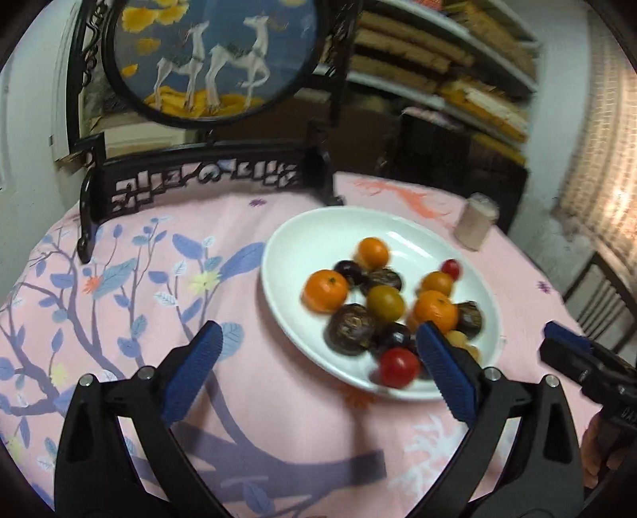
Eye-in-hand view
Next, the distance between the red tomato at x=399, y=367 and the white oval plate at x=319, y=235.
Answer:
18.1 centimetres
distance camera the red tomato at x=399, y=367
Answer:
14.2 centimetres
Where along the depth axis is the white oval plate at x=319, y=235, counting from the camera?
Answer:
28.6 centimetres
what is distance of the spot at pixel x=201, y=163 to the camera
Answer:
29.5 centimetres
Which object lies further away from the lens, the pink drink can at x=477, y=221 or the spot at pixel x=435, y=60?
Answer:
The spot at pixel x=435, y=60
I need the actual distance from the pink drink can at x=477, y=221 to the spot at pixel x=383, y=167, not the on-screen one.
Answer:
81.6 centimetres
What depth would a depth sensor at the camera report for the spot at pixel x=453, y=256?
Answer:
29.2 centimetres
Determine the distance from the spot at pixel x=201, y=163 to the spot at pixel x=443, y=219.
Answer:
45.4 centimetres
